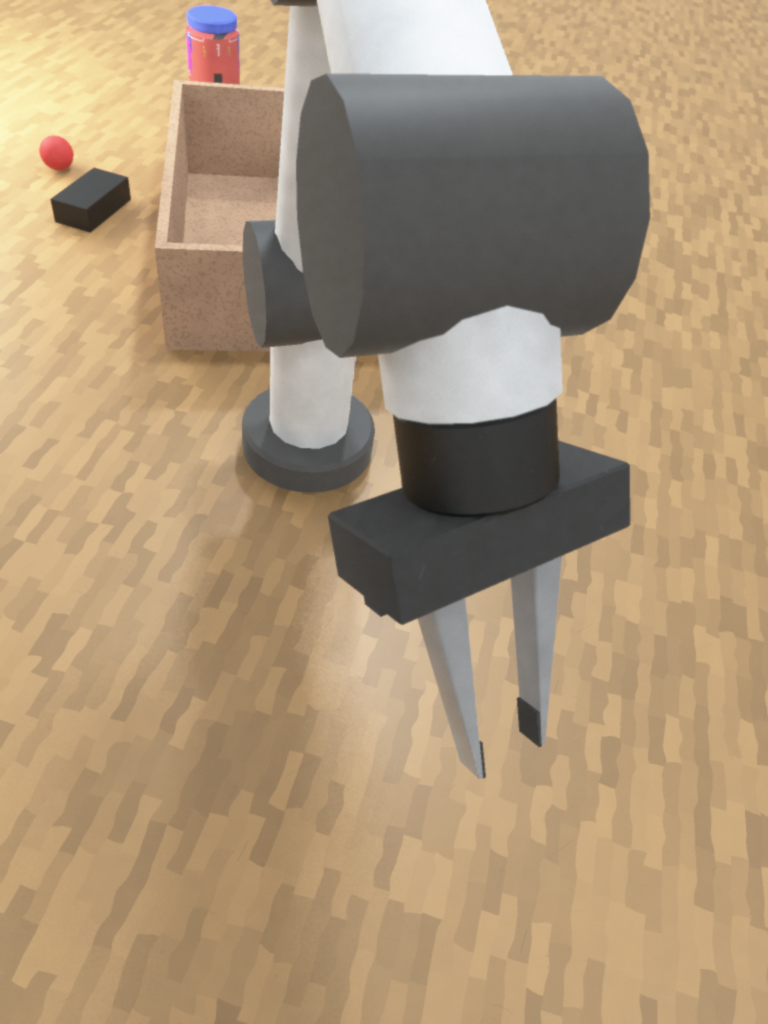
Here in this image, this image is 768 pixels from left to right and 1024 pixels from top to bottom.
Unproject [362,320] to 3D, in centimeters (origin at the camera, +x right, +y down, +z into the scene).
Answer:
(-0.7, -6.5, 26.5)

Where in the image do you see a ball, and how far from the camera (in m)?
(56, 152), 1.029 m

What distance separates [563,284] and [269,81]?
1.272 metres

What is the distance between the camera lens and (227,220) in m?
1.022

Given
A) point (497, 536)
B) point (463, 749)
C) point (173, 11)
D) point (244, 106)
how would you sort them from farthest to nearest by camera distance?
point (173, 11) → point (244, 106) → point (463, 749) → point (497, 536)

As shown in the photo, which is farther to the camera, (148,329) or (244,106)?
(244,106)

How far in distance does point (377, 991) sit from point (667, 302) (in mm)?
870

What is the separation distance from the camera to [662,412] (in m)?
0.871

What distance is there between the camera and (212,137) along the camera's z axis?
3.474ft

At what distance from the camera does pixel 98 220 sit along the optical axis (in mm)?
977

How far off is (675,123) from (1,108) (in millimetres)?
1132

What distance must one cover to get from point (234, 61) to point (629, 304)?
0.655 metres

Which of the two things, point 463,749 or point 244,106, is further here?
point 244,106

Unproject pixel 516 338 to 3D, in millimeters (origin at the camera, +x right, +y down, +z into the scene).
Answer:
(48, -63, 286)

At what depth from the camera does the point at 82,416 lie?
76.0 cm

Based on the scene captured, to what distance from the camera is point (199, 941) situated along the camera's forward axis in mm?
478

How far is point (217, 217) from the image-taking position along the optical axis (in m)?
1.024

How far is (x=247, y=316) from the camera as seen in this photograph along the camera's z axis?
0.822 metres
